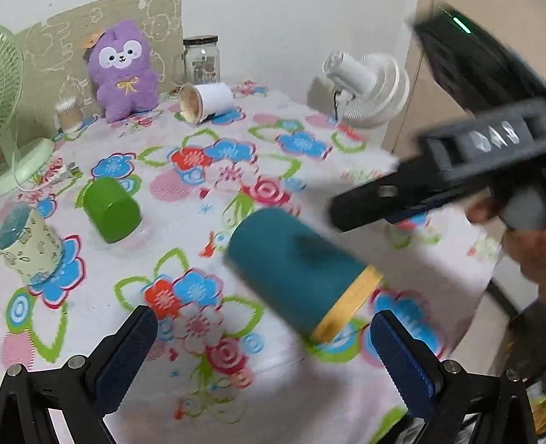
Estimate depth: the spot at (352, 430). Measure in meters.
0.133 meters
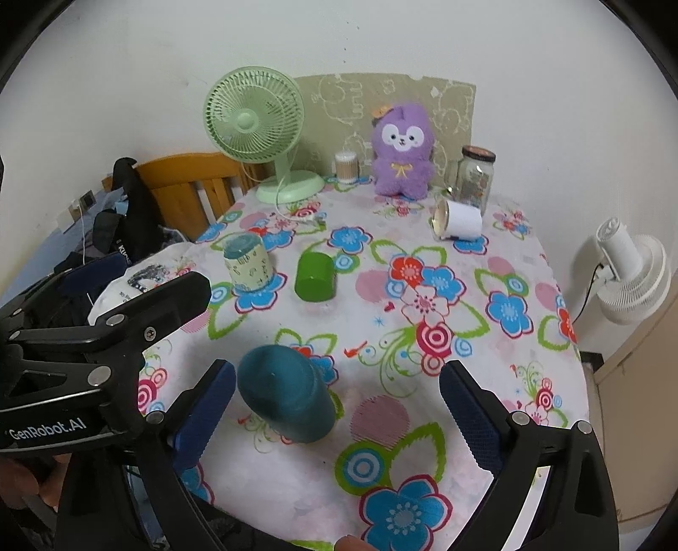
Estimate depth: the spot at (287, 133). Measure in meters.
0.433 meters
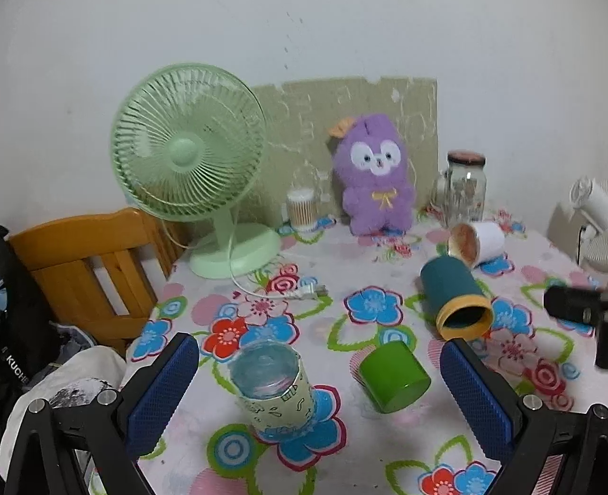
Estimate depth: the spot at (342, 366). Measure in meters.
0.283 meters
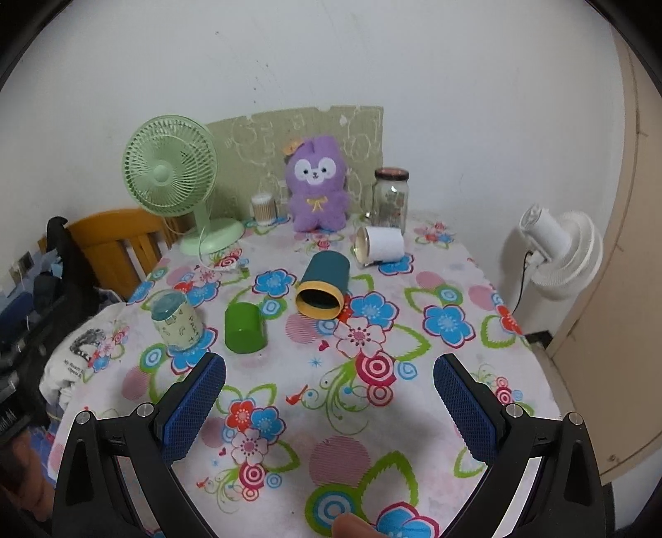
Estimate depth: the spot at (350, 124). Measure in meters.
0.521 meters
